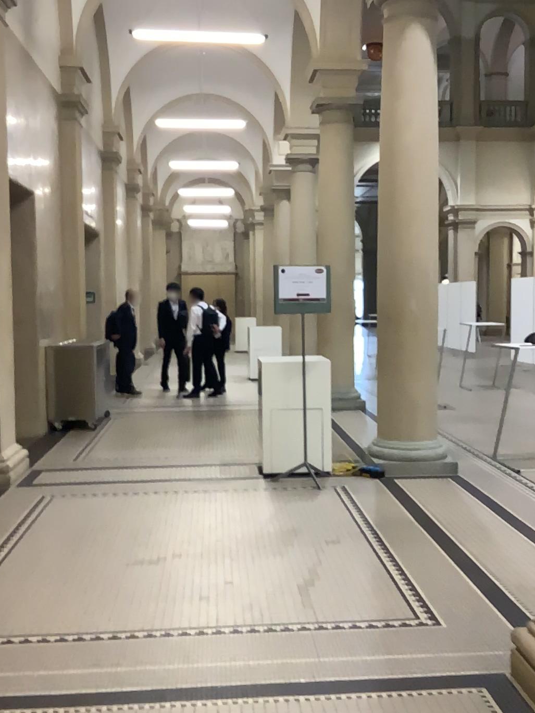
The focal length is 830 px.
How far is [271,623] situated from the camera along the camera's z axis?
12.9 feet

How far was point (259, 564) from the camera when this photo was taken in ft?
15.2

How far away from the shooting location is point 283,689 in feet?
10.8

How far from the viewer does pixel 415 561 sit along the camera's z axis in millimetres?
4660

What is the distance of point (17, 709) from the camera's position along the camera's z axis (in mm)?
3185

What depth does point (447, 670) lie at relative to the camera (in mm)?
3460

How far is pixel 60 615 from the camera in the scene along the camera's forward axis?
404 centimetres

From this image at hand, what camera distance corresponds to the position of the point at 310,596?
4243 mm

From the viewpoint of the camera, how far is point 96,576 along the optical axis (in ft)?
14.8
